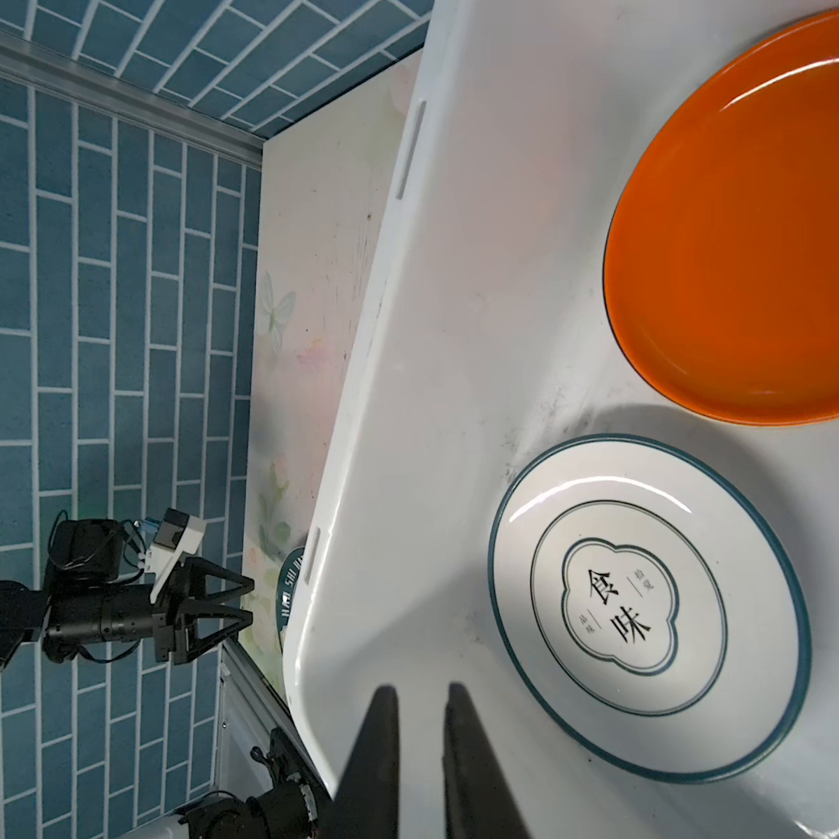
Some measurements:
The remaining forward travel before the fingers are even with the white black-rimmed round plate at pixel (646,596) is 14.4 centimetres.
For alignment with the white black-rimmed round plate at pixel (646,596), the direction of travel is right.
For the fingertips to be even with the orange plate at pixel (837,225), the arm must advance 14.6 centimetres.
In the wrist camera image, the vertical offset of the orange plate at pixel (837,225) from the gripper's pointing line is 7.4 centimetres up.
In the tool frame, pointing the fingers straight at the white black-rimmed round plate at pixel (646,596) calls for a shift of 13.8 centimetres right and 11.2 centimetres down.
